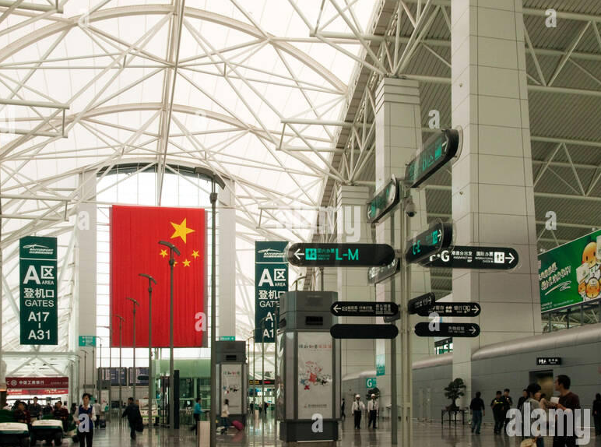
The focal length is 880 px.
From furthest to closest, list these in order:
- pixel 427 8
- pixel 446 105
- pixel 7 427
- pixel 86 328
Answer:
1. pixel 86 328
2. pixel 446 105
3. pixel 427 8
4. pixel 7 427

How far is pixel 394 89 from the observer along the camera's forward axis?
4477 cm

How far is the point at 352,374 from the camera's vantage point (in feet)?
188

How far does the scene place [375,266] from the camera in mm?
15248

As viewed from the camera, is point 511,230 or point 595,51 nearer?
point 511,230

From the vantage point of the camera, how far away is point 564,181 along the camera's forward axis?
179 ft

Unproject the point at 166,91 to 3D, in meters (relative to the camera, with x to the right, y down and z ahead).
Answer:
(-8.93, -8.82, 59.86)

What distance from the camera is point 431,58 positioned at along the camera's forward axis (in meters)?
45.7

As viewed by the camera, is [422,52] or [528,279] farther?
[422,52]

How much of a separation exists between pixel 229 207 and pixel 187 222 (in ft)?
28.0

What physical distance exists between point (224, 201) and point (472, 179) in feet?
140

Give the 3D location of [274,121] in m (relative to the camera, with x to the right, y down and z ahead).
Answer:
(-1.76, -6.95, 60.52)

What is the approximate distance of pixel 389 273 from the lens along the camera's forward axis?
48.7ft

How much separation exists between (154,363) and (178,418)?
28626 millimetres

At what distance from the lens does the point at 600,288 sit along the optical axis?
38.2 m

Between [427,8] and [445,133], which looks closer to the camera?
[445,133]

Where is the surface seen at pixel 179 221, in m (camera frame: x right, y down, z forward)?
(-8.36, -0.12, 61.39)

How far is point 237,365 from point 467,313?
1740cm

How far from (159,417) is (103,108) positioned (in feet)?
79.0

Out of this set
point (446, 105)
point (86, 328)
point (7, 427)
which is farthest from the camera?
point (86, 328)

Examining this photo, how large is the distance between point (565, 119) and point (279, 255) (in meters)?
19.0

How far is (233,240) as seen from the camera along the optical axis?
71.8 metres

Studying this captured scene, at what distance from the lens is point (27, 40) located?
1892 inches
